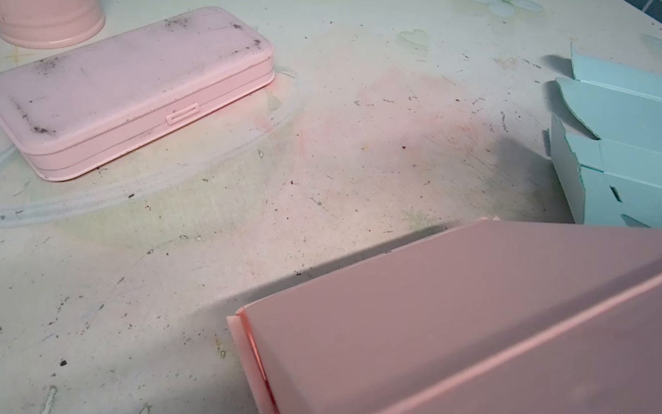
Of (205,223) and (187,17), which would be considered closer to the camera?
(205,223)

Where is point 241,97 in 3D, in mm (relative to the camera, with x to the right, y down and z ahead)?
(-79, -86, 308)

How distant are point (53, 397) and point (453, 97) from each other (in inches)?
14.83

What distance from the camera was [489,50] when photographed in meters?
0.430

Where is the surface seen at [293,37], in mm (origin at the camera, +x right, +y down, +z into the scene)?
(-42, -164, 390)

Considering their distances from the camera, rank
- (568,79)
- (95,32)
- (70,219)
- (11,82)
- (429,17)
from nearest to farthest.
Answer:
(70,219) < (11,82) < (95,32) < (568,79) < (429,17)

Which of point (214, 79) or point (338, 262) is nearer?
point (338, 262)

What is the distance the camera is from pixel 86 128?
220mm

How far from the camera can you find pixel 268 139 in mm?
281

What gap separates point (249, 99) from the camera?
0.312 m

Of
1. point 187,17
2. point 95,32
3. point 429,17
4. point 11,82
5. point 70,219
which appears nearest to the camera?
point 70,219

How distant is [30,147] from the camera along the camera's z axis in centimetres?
20.6

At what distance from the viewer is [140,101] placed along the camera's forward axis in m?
0.243

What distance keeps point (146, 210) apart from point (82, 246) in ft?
0.139

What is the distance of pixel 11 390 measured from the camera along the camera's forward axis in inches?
5.66

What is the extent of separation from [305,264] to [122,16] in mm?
334

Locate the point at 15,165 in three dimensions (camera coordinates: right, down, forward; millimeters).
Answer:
(-221, -27, 232)

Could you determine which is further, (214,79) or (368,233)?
(214,79)

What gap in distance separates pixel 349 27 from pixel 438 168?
21.8 cm

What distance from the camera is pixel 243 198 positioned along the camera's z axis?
0.239 metres

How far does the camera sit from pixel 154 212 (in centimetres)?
22.1

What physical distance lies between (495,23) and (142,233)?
479 millimetres

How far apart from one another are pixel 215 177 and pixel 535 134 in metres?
0.289
